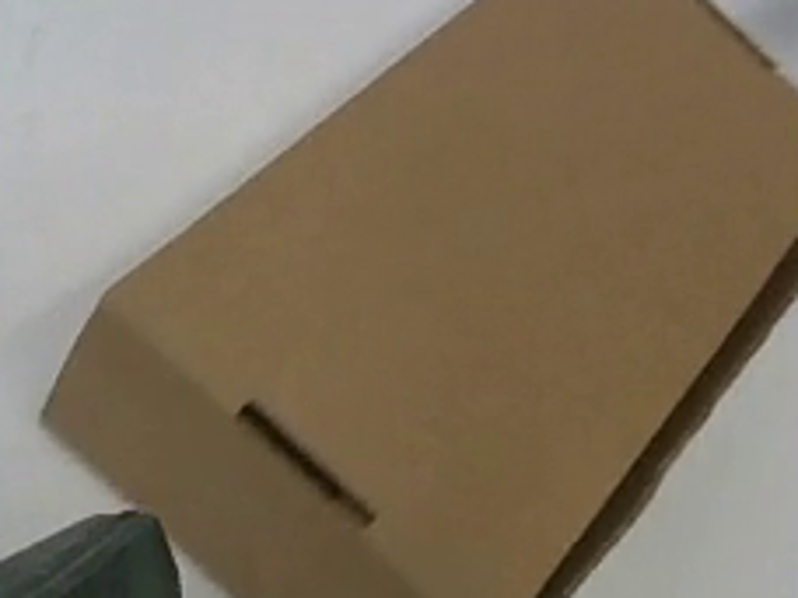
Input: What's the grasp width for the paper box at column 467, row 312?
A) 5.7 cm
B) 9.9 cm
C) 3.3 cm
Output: B) 9.9 cm
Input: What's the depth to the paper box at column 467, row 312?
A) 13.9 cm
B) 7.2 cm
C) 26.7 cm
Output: C) 26.7 cm
